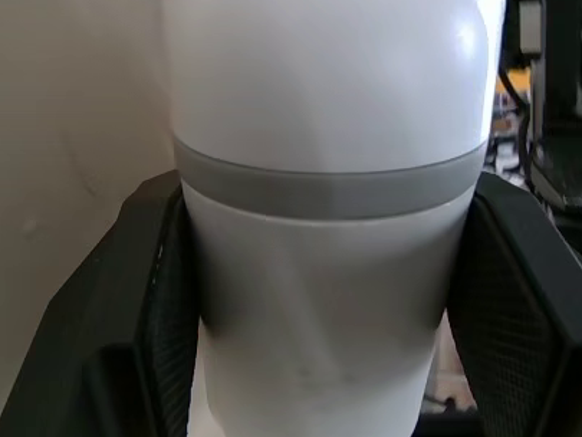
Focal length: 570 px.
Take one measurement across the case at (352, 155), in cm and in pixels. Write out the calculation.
True span ≈ 3.9 cm
Edge pixels: (176, 155), (483, 155)
Span in pixels = 483 - 176 = 307 px
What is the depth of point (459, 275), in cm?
8.2
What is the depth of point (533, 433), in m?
0.063
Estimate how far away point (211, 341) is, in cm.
8.9
